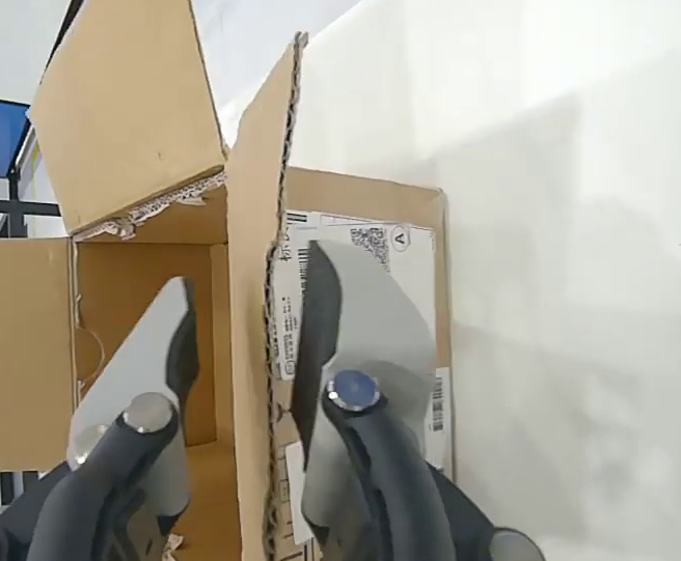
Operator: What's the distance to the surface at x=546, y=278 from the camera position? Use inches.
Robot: Somewhere near 11.4 in.
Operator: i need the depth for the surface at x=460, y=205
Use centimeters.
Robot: Depth: 32.5 cm.
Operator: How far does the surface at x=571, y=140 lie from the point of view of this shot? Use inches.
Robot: It's about 10.8 in away.
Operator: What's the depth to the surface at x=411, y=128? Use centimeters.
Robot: Depth: 35.0 cm.
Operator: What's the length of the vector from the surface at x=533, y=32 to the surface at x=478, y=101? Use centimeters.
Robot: ~4.6 cm
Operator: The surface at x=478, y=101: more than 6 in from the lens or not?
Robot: yes
